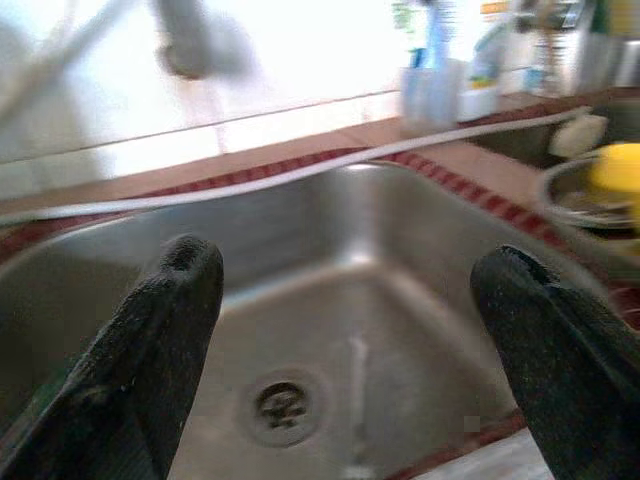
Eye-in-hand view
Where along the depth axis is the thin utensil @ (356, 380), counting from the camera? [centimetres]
About 37.5 cm.
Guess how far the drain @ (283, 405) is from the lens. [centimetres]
Roughly 35.8 cm.
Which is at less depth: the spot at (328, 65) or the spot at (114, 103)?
That's the spot at (114, 103).
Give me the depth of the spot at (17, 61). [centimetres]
35.0 cm or so.
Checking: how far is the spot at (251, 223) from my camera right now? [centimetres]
Approximately 42.3 cm.
